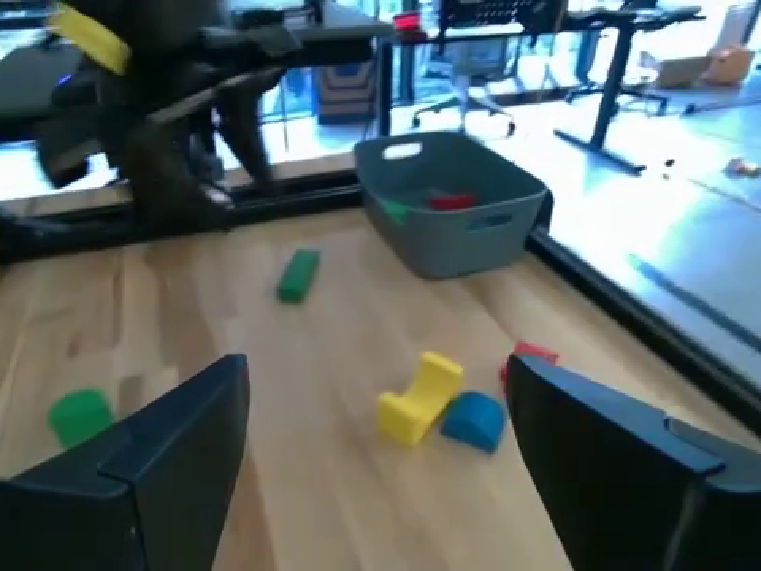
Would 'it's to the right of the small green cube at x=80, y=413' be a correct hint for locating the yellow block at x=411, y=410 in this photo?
yes
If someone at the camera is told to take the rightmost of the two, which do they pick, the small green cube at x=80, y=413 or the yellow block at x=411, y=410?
the yellow block
